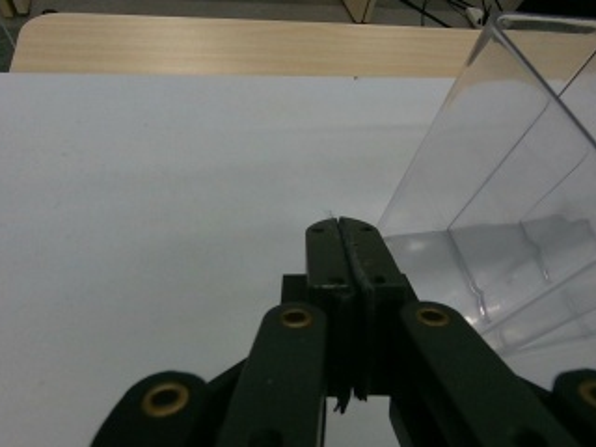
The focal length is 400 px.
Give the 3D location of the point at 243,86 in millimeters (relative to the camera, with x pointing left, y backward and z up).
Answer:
(31, -226, 77)

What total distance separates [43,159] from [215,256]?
8.7 centimetres

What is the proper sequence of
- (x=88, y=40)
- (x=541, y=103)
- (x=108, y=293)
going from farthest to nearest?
(x=88, y=40)
(x=108, y=293)
(x=541, y=103)

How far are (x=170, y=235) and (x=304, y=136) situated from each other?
0.088 meters

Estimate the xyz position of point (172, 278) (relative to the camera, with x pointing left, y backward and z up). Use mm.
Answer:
(47, -151, -21)

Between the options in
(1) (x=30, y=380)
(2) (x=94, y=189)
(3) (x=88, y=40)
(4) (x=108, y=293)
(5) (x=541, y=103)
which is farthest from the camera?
(3) (x=88, y=40)

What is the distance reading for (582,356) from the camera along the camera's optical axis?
0.534 ft

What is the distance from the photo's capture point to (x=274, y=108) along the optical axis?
0.721 ft

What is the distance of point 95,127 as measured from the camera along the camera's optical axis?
188mm

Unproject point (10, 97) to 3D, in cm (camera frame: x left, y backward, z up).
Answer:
(13.5, -19.0, 5.9)

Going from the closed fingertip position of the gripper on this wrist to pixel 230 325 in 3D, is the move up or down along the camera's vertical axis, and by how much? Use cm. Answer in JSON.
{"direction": "down", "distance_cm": 3.0}

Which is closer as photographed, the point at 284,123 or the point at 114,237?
the point at 114,237

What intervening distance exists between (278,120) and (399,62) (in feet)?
0.491

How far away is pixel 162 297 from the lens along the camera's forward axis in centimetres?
14.6

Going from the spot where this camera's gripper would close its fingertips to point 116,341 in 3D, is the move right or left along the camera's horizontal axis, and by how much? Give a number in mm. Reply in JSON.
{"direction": "left", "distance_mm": 73}

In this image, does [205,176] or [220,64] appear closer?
[205,176]

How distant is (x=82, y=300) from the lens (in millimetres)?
140

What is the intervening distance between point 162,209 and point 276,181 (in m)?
0.052

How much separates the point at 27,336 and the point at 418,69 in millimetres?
297

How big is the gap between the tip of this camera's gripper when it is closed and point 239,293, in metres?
0.057

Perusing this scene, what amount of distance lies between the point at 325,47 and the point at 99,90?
0.172 meters

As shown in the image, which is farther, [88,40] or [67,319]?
[88,40]

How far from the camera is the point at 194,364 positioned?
0.443ft

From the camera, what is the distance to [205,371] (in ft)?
0.442

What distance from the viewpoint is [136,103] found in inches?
7.99

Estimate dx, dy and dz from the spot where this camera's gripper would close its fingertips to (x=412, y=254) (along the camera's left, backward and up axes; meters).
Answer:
(-0.036, -0.057, -0.006)

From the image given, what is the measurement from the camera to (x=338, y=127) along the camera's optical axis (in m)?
0.219
